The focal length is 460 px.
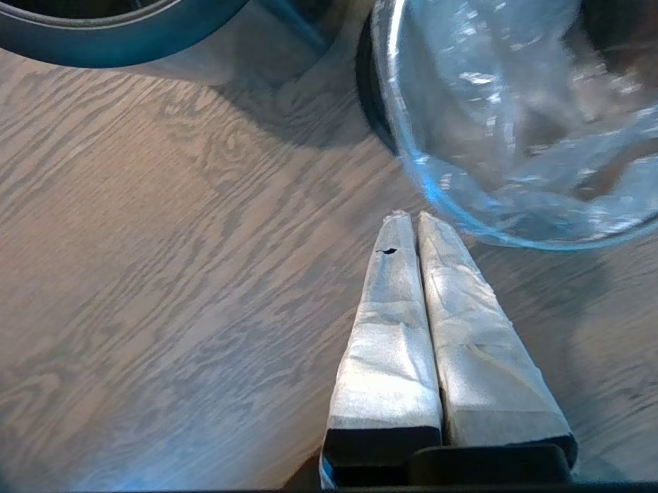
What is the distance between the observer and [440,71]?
8.70 inches

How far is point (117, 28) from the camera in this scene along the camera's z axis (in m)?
0.212

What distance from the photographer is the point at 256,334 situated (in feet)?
2.016

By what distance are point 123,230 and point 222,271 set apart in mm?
126

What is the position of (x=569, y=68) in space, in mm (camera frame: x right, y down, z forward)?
(124, -92, 226)

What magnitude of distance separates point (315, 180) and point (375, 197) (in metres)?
0.073

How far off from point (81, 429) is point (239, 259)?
0.357m

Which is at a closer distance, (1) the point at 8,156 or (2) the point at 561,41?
(2) the point at 561,41

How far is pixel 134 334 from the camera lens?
2.051 ft

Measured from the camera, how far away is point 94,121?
537 millimetres

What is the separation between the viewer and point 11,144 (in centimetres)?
55.2

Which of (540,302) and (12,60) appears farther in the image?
(540,302)

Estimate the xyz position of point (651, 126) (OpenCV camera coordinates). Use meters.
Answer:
(0.150, -0.056, 0.199)

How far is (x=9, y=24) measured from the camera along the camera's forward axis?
217 mm

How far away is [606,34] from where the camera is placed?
0.229 metres

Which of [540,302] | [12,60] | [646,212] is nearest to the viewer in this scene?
[646,212]

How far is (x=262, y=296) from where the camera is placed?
59.5 centimetres

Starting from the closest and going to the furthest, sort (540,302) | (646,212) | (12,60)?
(646,212)
(12,60)
(540,302)

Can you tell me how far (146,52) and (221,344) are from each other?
46.4cm

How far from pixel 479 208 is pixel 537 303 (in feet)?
1.386

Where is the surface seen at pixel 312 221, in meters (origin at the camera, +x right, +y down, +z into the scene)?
(-0.019, -0.030, 0.559)

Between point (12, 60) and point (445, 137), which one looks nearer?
point (445, 137)

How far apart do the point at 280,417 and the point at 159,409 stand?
168 mm
